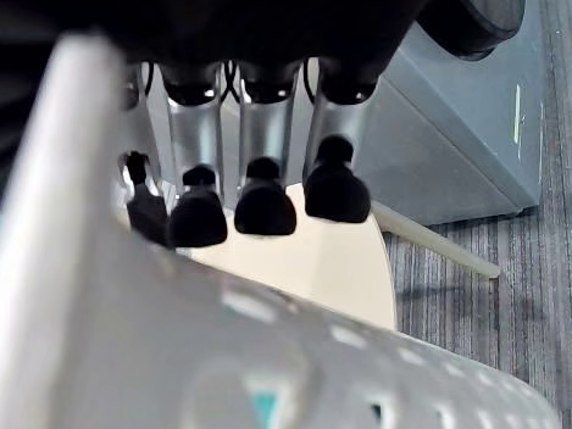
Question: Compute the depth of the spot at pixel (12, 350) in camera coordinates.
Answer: 5.6 centimeters from the camera.

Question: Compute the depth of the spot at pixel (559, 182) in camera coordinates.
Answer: 85.3 centimeters from the camera.

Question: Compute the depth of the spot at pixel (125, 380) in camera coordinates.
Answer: 6.4 centimeters from the camera.

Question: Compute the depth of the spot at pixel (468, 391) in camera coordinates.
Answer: 12.5 centimeters from the camera.

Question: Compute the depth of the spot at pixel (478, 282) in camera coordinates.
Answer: 85.0 centimeters from the camera.

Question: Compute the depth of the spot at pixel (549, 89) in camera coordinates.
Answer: 93.4 centimeters from the camera.

